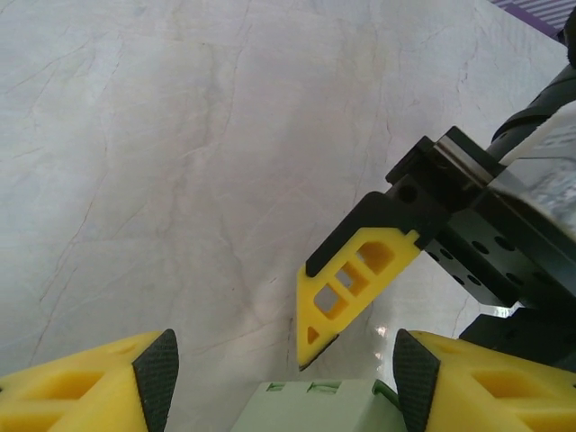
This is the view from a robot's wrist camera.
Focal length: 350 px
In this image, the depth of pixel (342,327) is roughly 0.13 m.
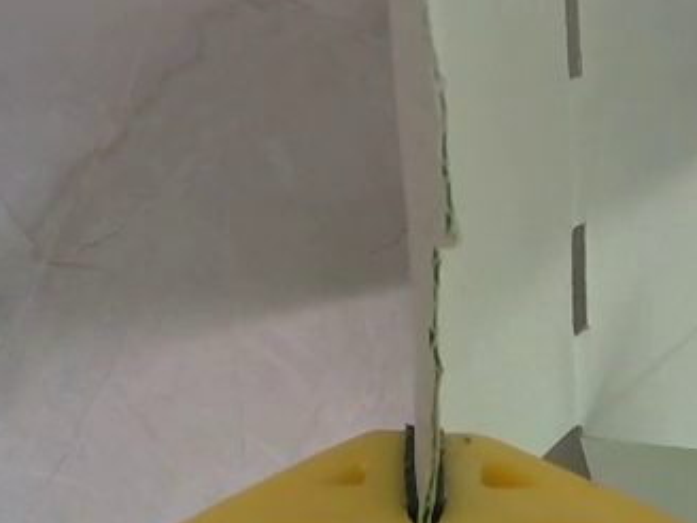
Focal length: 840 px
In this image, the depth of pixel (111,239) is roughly 0.16 m.
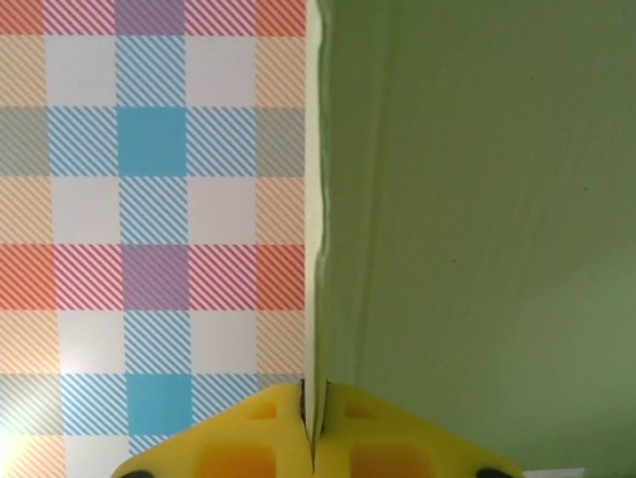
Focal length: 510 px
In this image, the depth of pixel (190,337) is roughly 0.67 m.
